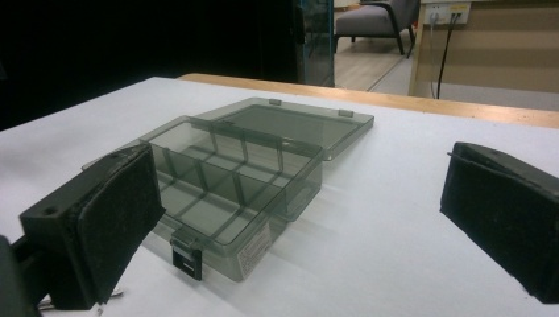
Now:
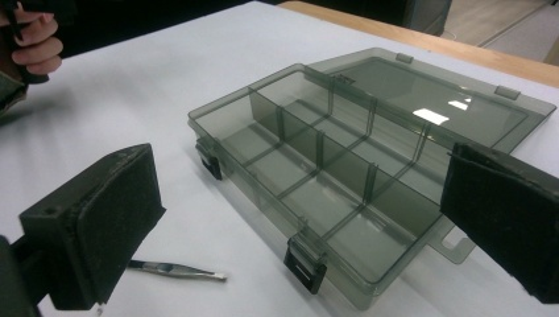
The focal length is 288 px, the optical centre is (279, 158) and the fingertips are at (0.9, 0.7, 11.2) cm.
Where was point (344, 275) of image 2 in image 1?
[213, 250]
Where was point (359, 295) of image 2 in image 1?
[229, 265]
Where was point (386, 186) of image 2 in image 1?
[260, 192]
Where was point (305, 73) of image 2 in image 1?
[191, 123]
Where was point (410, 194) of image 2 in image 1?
[274, 190]
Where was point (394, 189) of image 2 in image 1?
[266, 192]
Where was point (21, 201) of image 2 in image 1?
out of view
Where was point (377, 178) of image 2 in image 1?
[247, 185]
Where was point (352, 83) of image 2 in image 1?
[231, 124]
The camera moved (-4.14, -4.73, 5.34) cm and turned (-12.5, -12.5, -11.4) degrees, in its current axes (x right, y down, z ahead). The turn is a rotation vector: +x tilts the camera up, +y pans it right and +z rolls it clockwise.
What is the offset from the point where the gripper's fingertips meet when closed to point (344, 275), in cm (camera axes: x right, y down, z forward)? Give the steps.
In image 1: (213, 250)
Lens distortion: small
With the camera's turn undone = (213, 250) rotated by (12.5, 12.5, 11.4) degrees = (268, 175)
Disparity in y = 175 − 275 = -100 px
Pixels from centre = 175 − 158 = 17 px
Depth = (focal length × move down − pixels from centre × move ahead) / disparity = (288 × (-4.73) − 17 × 5.34) / (-100) = (-1362.24 − 90.78) / (-100) = -1453.02 / (-100) = 14.5 cm
Right of the camera = (x − centre x) × depth / focal length = (344 − 279) × 14.5 / 288 = 3.3 cm
Down from the camera = (y − centre y) × depth / focal length = (275 − 158) × 14.5 / 288 = 5.9 cm
Offset = (right, down, depth) − fingertips = (3.3, 5.9, 14.5) − (0.9, 0.7, 11.2) = (2.4, 5.2, 3.3) cm
If I closed now, would that point be between the fingertips? no
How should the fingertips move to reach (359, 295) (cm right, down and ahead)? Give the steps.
In image 1: (229, 265)
Lens distortion: small
With the camera's turn undone = (229, 265) rotated by (12.5, 12.5, 11.4) degrees = (280, 192)
Disparity in y = 192 − 295 = -103 px
Pixels from centre = 192 − 158 = 34 px
Depth = (focal length × move down − pixels from centre × move ahead) / disparity = (288 × (-4.73) − 34 × 5.34) / (-103) = (-1362.24 − 181.56) / (-103) = -1543.8 / (-103) = 15.0 cm
Right of the camera = (x − centre x) × depth / focal length = (359 − 279) × 15.0 / 288 = 4.2 cm
Down from the camera = (y − centre y) × depth / focal length = (295 − 158) × 15.0 / 288 = 7.1 cm
Offset = (right, down, depth) − fingertips = (4.2, 7.1, 15.0) − (0.9, 0.7, 11.2) = (3.3, 6.4, 3.8) cm
If I closed now, would that point be between the fingertips? no
